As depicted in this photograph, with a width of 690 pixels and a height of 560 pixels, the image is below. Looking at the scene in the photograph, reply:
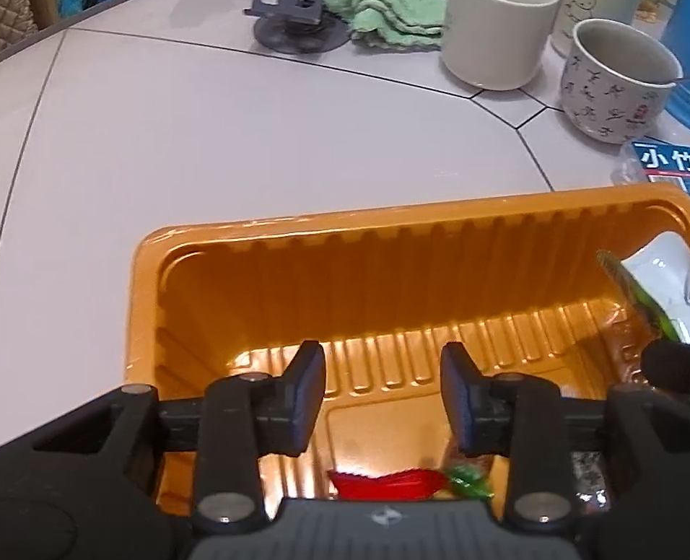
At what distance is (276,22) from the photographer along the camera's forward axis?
17.33 inches

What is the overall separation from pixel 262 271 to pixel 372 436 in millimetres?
91

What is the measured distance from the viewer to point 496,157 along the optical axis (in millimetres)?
355

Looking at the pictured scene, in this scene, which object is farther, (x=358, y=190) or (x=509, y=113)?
(x=509, y=113)

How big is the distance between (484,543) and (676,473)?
30mm

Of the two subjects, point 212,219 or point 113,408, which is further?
point 212,219

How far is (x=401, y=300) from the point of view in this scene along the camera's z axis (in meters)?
0.261

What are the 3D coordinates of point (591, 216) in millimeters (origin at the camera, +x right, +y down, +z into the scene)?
(120, -30, 243)

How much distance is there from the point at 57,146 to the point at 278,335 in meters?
0.234

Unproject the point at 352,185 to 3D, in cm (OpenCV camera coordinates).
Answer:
(0.5, -5.9, 33.5)

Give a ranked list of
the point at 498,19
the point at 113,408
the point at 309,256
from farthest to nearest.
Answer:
the point at 498,19 > the point at 309,256 > the point at 113,408

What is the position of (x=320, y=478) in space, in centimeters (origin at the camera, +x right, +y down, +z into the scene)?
(-1.2, 9.0, 23.4)

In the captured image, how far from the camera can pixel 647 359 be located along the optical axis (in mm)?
186

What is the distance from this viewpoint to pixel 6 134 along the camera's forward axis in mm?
358

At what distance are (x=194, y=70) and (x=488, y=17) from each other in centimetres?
23.4

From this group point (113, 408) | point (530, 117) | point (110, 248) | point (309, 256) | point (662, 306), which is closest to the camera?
point (113, 408)

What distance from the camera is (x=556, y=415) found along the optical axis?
8.7 centimetres

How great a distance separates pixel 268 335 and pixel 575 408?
0.188 meters

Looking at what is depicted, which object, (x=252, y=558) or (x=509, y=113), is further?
(x=509, y=113)

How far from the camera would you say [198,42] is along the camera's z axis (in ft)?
1.392

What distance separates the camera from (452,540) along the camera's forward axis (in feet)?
0.189

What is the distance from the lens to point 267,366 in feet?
0.864

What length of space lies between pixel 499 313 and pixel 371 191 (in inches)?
4.43
